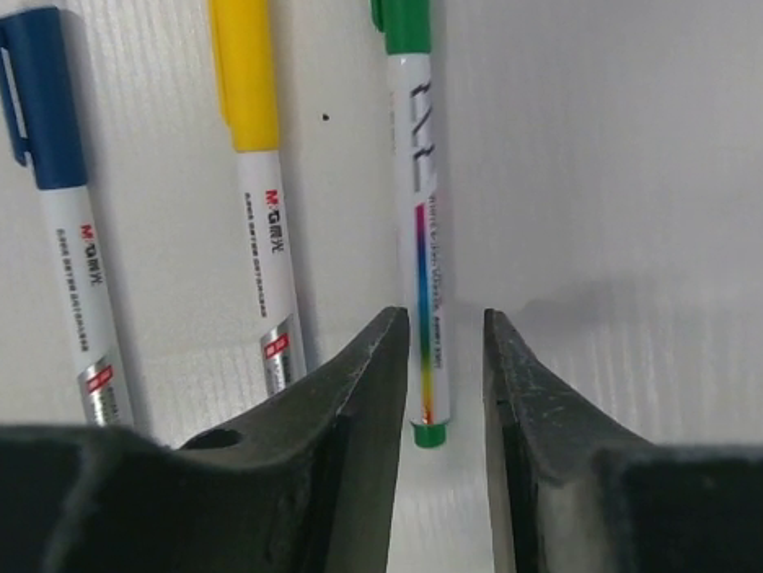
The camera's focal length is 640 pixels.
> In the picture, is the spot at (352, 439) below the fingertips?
yes
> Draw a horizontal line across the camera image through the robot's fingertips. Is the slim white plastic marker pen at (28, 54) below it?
no
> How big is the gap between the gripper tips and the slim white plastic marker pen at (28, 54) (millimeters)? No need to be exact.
approx. 119 mm
